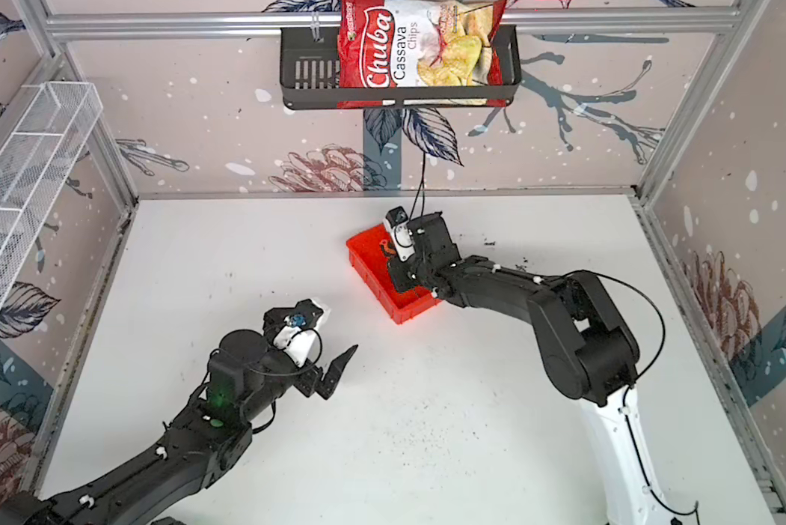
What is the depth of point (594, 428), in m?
0.64
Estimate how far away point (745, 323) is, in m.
0.96
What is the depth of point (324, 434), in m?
0.89
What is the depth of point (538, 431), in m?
0.89
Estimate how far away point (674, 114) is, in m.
1.11
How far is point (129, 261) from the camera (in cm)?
113.8
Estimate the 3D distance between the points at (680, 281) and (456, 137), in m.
0.56
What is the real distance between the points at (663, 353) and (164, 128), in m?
0.98
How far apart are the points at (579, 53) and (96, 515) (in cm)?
102.9
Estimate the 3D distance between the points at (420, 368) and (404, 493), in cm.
20.8
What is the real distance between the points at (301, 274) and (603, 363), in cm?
62.2
